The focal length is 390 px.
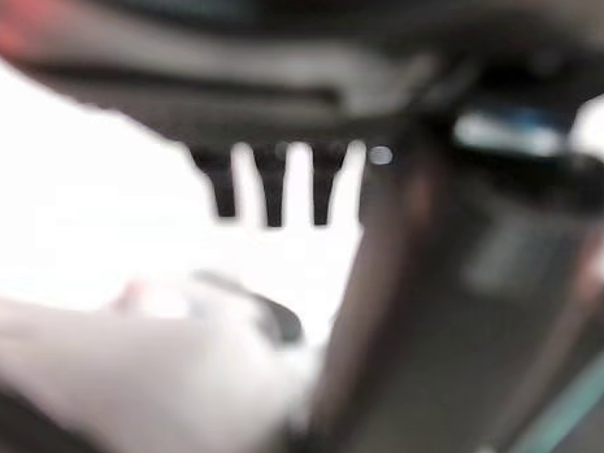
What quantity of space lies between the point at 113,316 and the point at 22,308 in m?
0.019

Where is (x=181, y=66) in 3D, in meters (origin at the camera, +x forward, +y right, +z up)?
(0.048, -0.014, 0.018)

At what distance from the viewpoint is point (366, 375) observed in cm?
6.4

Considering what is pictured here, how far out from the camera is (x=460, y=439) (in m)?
0.072

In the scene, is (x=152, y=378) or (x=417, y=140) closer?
(x=417, y=140)

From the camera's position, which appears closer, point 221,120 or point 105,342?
point 221,120

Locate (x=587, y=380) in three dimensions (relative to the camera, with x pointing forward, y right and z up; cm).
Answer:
(20.4, 15.4, -8.3)

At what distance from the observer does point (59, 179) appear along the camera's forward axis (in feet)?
1.754

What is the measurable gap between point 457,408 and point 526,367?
14 millimetres

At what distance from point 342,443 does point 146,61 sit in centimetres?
7.5

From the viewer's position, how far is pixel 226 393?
0.319ft

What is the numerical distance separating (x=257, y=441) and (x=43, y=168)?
0.568 metres

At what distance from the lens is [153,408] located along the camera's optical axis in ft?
0.307

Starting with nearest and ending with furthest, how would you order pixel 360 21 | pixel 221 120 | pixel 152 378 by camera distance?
pixel 360 21 → pixel 221 120 → pixel 152 378

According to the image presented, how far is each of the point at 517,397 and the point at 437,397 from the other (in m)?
0.014

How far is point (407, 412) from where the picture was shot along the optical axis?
0.067 m

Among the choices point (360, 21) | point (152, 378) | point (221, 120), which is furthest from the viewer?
point (152, 378)

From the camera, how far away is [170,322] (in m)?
0.109

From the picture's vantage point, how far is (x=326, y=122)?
60 millimetres

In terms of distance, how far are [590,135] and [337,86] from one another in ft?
1.905

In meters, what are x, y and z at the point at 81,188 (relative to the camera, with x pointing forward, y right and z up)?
(0.535, -0.296, 0.049)

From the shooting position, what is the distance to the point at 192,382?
0.303 ft

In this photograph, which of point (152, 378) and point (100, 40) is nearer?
point (100, 40)
